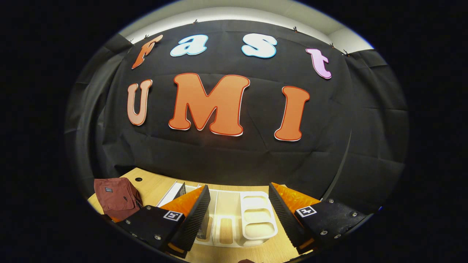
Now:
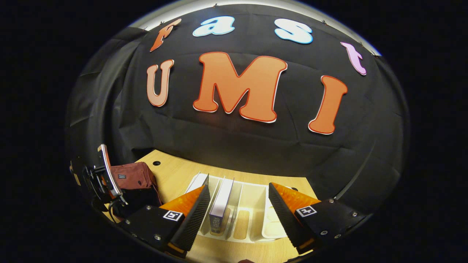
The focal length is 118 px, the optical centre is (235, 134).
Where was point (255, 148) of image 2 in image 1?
[227, 161]
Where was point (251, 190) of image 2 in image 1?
[229, 200]
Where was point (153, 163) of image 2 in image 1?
[135, 179]
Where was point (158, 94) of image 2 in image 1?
[137, 113]
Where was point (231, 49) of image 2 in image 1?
[202, 69]
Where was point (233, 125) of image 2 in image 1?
[204, 141]
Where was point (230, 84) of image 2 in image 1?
[200, 104]
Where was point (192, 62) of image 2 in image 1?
[168, 82]
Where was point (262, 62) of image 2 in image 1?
[227, 81]
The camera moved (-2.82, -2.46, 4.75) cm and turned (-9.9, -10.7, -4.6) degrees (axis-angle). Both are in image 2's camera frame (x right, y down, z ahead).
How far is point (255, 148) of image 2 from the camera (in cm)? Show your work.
Match in image 1: (227, 161)
Lens distortion: small
Without the rotation = (227, 161) rotated by (9.9, 10.7, 4.6) degrees = (248, 140)
Disparity in y = 140 - 148 = -8 px, too small to triangulate
Estimated depth ~ 54.2 cm
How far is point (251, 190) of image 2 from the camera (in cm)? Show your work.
Match in image 1: (229, 200)
Lens distortion: too large to triangulate
Estimated depth ~ 35.5 cm
